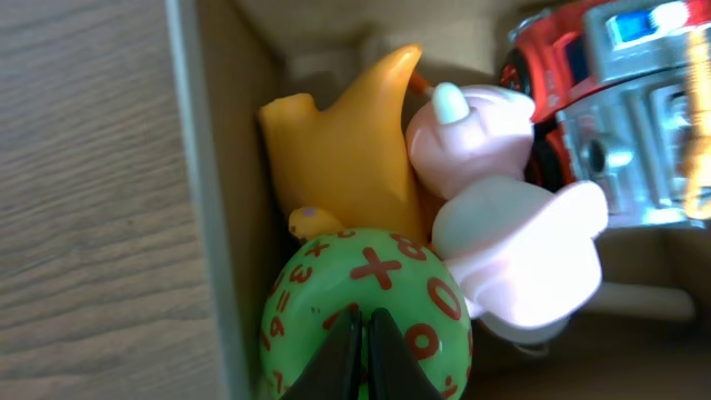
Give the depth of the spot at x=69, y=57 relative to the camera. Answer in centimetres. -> Around 21 centimetres
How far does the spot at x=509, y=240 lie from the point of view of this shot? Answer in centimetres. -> Around 11 centimetres
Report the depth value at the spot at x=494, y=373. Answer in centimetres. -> Around 18 centimetres
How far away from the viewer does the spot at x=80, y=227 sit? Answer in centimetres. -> Around 21 centimetres
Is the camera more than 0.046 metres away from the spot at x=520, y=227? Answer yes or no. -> Yes
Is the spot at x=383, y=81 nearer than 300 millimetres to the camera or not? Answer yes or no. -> Yes
